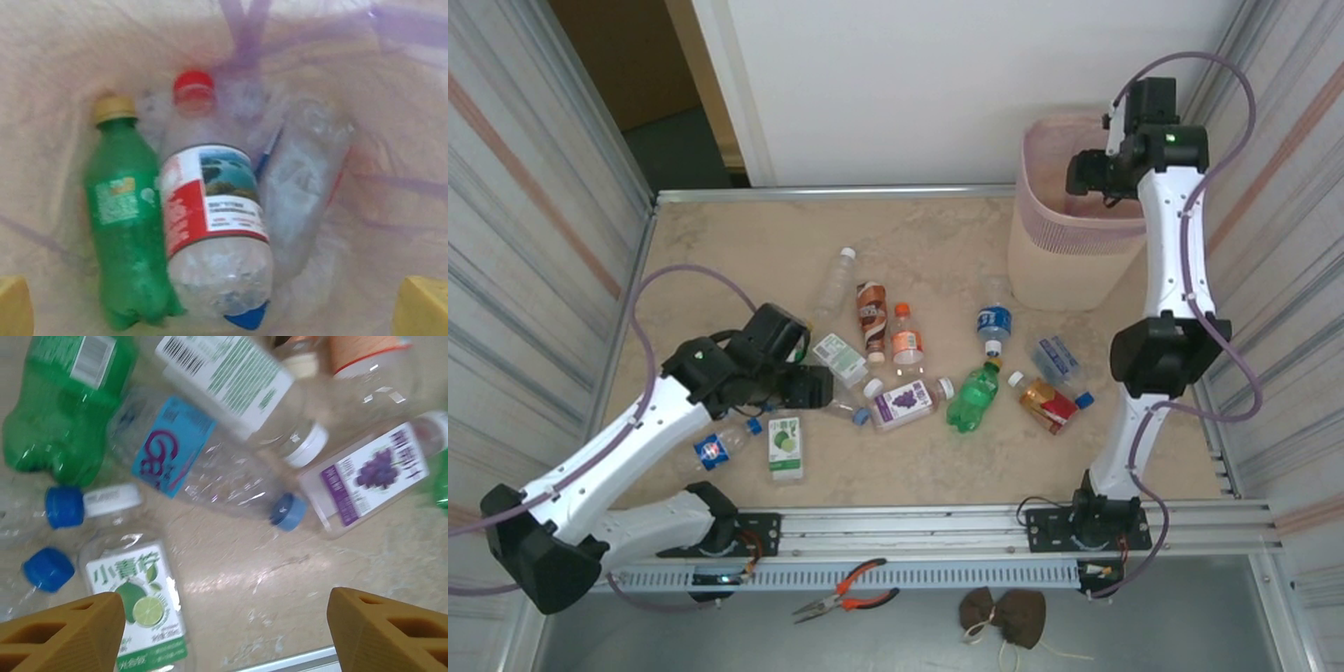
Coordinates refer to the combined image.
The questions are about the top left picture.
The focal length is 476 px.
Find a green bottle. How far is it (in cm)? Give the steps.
Pixel: (122, 226)
Endpoints: (108, 95), (143, 321)
Apparent size = sqrt((143 - 108)^2 + (321 - 95)^2) = 229 px
True size ≈ 16.1 cm
Distance from the camera = focal length * true size / apparent size = 476 * 16.1 / 229 = 33.5 cm
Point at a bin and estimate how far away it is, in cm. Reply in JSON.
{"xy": [7, 82], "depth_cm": 24.2}
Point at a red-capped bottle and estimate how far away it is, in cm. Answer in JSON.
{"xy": [212, 202], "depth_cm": 26.9}
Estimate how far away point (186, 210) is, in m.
0.272
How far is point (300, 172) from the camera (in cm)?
33.5
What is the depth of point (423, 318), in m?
0.082
